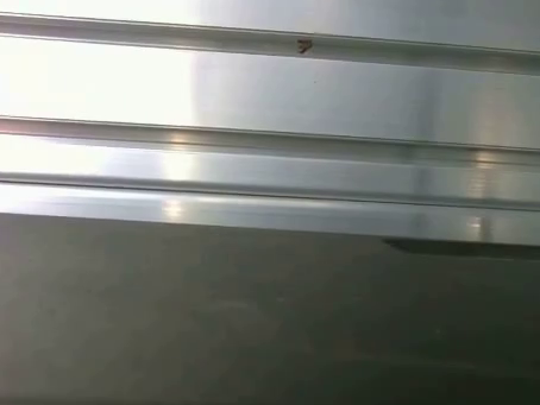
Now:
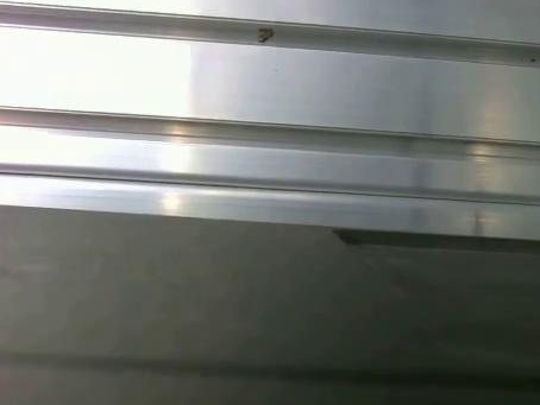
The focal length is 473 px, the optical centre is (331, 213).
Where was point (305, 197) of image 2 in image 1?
[326, 206]
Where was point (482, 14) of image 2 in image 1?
[501, 25]
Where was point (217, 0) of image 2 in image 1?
[241, 11]
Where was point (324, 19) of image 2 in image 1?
[346, 30]
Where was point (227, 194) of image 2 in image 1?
[250, 202]
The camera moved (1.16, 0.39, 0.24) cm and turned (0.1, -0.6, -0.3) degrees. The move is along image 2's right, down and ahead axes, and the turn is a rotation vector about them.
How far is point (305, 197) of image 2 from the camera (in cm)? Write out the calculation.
Same point in image 1: (326, 206)
Lens distortion: small
Corrected for the turn = (326, 206) rotated by (-0.1, 0.6, 0.3) degrees = (331, 207)
Parallax in x = 331 − 305 = 26 px
Pixels from centre = 331 − 331 = 0 px
Depth = (focal length × move right − pixels from centre × move ahead) ÷ parallax = (473 × 1.16 − 0 × 0.24) ÷ 26 = (548.68 − 0) ÷ 26 = 548.68 ÷ 26 = 21.1 cm
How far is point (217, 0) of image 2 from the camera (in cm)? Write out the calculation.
Same point in image 1: (241, 11)
Lens distortion: small
Corrected for the turn = (241, 11) rotated by (-0.1, 0.6, 0.3) degrees = (247, 12)
Parallax in x = 247 − 217 = 30 px
Pixels from centre = 247 − 331 = -84 px
Depth = (focal length × move right − pixels from centre × move ahead) ÷ parallax = (473 × 1.16 − (-84) × 0.24) ÷ 30 = (548.68 − (-20.16)) ÷ 30 = 568.84 ÷ 30 = 19.0 cm
